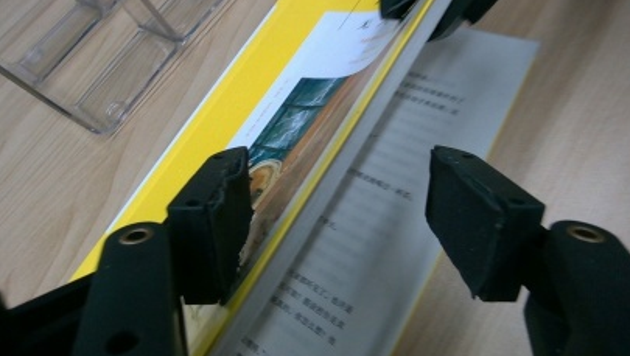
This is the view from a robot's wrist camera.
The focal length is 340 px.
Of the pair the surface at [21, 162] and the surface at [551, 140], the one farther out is the surface at [21, 162].
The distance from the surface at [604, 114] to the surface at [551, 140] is 26 mm.
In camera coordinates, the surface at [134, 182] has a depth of 198 mm.
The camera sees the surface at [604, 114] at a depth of 148 mm.
